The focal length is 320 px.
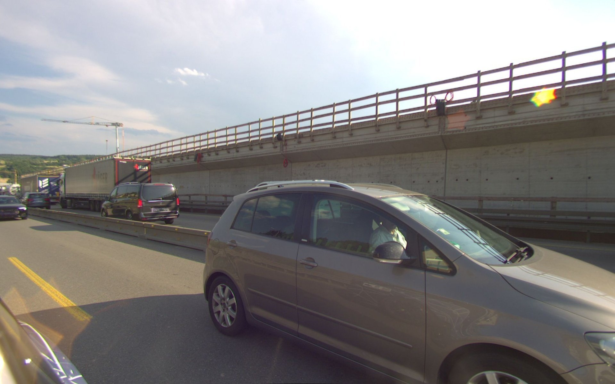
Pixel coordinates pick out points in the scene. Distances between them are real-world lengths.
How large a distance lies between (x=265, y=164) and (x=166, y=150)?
13554mm

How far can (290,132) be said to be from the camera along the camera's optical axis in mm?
19993

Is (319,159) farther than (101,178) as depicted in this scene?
No

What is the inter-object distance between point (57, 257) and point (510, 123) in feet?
50.0

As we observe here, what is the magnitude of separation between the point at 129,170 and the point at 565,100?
988 inches

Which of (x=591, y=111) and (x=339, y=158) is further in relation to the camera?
(x=339, y=158)

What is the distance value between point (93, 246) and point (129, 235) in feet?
6.16

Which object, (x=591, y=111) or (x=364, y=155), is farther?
(x=364, y=155)

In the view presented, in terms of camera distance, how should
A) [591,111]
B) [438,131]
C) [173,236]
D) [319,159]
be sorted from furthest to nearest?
1. [319,159]
2. [438,131]
3. [591,111]
4. [173,236]

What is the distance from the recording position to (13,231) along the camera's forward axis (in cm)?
1337

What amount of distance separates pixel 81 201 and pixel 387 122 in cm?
2851

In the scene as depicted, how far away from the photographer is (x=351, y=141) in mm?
17186

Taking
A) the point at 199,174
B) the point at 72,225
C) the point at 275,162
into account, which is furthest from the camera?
the point at 199,174

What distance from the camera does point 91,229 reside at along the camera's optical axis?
13644mm

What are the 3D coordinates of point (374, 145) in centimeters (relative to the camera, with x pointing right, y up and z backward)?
(370, 227, -1641)

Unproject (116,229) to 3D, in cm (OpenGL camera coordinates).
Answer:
(-686, -138, -1174)

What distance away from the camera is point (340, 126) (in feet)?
57.9

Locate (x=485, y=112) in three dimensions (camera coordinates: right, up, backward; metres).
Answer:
(7.44, 3.12, -12.99)

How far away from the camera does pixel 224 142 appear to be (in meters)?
24.7

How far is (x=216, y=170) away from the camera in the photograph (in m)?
27.3

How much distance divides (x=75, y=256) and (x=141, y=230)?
2903 mm

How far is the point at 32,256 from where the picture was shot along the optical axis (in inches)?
311

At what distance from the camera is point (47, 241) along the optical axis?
34.3 feet
